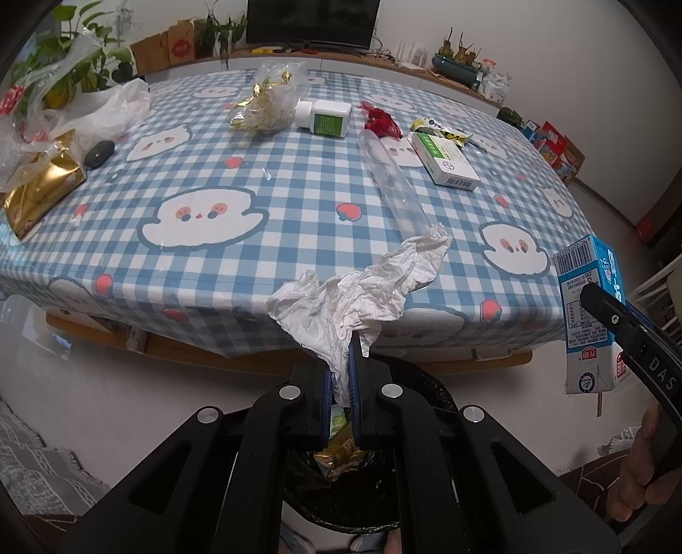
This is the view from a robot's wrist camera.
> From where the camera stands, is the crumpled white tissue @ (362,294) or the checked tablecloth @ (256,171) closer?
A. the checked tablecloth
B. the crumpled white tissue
B
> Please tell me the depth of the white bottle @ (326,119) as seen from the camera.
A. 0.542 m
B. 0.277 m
B
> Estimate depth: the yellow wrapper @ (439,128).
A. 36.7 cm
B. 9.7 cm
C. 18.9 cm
A
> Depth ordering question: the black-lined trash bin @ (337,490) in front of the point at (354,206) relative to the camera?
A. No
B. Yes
A
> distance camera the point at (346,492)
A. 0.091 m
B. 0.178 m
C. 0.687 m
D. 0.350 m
D
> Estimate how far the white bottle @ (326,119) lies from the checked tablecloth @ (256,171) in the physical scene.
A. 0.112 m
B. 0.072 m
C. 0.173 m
A
